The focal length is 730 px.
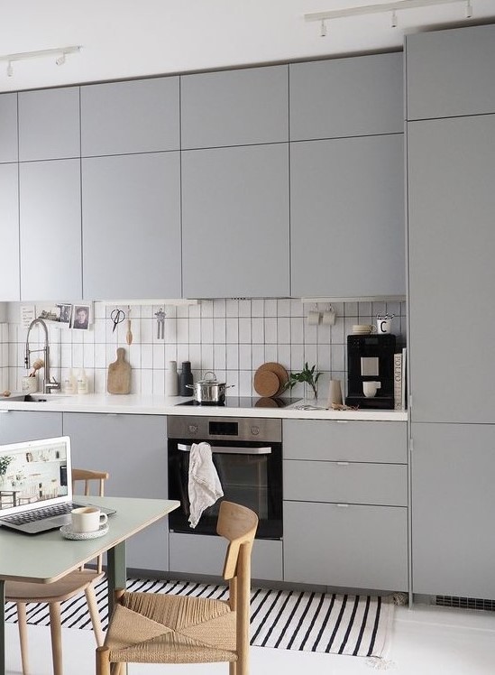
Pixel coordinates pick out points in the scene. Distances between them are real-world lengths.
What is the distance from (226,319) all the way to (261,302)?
0.75 ft

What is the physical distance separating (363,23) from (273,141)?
73cm

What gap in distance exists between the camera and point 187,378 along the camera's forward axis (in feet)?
13.8

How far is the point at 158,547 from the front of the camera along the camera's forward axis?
148 inches

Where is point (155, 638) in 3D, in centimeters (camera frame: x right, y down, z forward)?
(-26, 85, 208)

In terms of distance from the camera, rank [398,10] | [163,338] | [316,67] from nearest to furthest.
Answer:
[398,10]
[316,67]
[163,338]

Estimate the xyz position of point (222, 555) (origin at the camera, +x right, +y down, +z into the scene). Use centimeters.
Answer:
(-13, 109, 366)

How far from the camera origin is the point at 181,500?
3742 mm

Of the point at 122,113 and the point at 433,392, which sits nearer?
the point at 433,392

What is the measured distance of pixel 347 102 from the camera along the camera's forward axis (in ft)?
11.8

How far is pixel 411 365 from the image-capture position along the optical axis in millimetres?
3365

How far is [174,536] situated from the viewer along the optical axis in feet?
12.3

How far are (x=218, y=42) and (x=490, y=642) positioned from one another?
115 inches

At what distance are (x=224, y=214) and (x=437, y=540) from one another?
1917 mm

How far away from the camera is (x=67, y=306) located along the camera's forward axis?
446 centimetres

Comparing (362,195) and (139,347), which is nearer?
(362,195)

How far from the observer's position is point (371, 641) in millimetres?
3076

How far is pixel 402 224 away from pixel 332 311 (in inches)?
26.8

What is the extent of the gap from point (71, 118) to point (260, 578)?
2645mm

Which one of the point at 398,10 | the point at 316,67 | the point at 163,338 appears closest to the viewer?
the point at 398,10

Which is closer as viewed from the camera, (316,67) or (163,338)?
(316,67)

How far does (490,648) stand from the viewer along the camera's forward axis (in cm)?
300

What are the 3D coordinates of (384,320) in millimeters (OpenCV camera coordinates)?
(706, -86, 3768)
